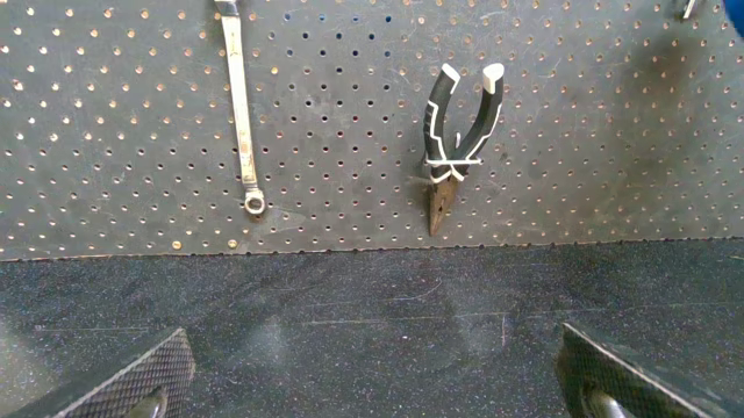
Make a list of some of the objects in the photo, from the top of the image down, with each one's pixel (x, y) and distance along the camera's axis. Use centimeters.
- silver metal wrench: [230, 20]; 27.9 cm
- metal pegboard: [621, 120]; 34.3 cm
- black and white pliers: [449, 168]; 31.2 cm

